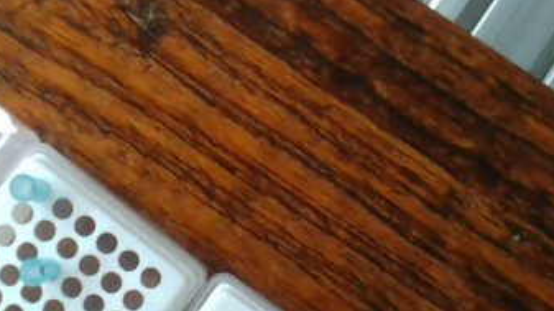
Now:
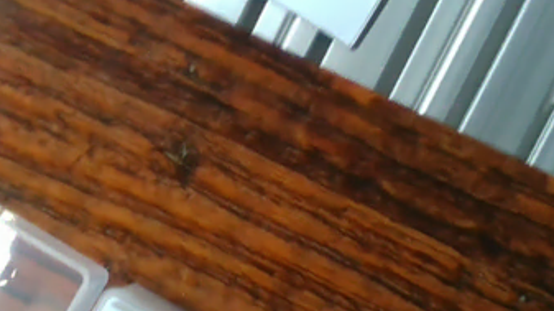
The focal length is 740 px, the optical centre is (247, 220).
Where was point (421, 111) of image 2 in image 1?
[432, 5]
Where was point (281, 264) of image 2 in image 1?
[246, 162]
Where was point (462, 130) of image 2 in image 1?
[475, 34]
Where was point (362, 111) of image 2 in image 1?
out of view
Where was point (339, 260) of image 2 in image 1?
[313, 166]
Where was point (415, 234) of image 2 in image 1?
[404, 147]
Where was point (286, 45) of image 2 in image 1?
out of view
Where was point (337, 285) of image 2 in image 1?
[307, 195]
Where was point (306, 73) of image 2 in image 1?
out of view
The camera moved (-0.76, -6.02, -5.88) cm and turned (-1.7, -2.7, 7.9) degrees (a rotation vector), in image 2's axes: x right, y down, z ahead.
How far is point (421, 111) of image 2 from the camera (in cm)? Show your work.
In image 1: (432, 5)
Lens distortion: small
Corrected for the turn = (432, 5) rotated by (1.7, 2.7, -7.9) degrees = (438, -48)
Disparity in y = -48 - 111 = -159 px
Pixels from centre = -48 - 220 = -268 px
Depth = (focal length * move down - pixels from centre * move ahead) / disparity = (740 * (-6.02) - (-268) * (-5.88)) / (-159) = (-4454.8 - 1575.84) / (-159) = -6030.64 / (-159) = 37.9 cm
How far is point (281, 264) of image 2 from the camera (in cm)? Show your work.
In image 1: (246, 162)
Lens distortion: small
Corrected for the turn = (246, 162) rotated by (1.7, 2.7, -7.9) degrees = (271, 138)
Disparity in y = 138 - 264 = -126 px
Pixels from centre = 138 - 220 = -82 px
Depth = (focal length * move down - pixels from centre * move ahead) / disparity = (740 * (-6.02) - (-82) * (-5.88)) / (-126) = (-4454.8 - 482.16) / (-126) = -4936.96 / (-126) = 39.2 cm
